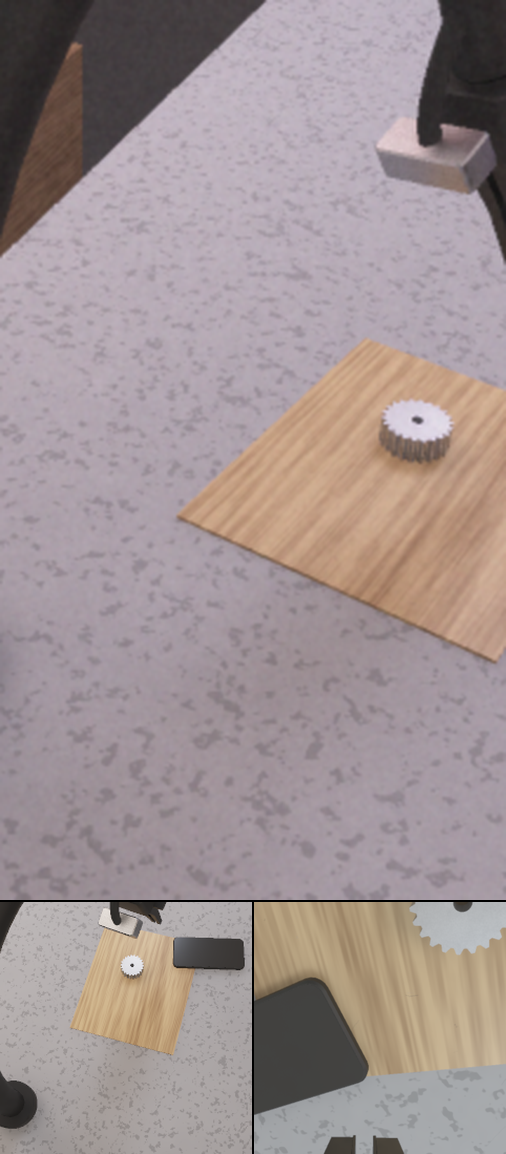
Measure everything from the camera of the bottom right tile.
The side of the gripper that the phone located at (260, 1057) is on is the left.
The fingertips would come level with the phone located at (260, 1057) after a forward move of 13.9 cm.
